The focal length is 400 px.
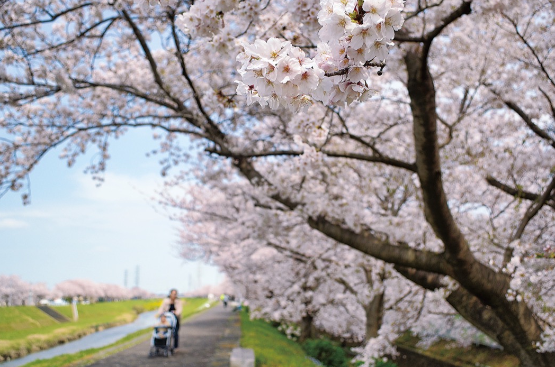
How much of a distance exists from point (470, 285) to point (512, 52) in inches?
182

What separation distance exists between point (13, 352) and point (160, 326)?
932cm

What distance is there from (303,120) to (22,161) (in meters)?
5.54

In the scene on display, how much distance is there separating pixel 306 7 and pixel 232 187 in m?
8.29

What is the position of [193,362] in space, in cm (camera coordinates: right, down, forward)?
(-199, 422, 953)

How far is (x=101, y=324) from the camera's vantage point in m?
29.5

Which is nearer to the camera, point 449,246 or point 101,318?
point 449,246

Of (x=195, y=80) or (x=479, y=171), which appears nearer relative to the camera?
(x=479, y=171)

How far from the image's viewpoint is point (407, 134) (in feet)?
31.2

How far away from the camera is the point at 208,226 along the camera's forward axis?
19764mm

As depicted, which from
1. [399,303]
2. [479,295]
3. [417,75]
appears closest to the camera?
[417,75]

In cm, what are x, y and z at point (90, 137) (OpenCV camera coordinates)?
(-371, -91, 808)

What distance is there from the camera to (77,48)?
732 cm

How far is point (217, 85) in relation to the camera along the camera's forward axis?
27.8ft

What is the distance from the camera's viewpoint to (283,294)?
15.8m

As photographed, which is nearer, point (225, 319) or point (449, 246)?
point (449, 246)

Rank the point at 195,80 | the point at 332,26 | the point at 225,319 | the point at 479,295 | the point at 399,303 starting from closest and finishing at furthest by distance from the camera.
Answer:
the point at 332,26 < the point at 479,295 < the point at 195,80 < the point at 399,303 < the point at 225,319

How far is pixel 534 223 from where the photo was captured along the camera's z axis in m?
7.78

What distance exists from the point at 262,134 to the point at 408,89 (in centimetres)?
466

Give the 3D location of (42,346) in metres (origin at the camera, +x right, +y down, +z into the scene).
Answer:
(-10.54, 7.29, 18.27)

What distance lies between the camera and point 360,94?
1.51 m

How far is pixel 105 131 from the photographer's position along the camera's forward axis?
24.6 ft

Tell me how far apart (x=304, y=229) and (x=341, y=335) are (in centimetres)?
1313
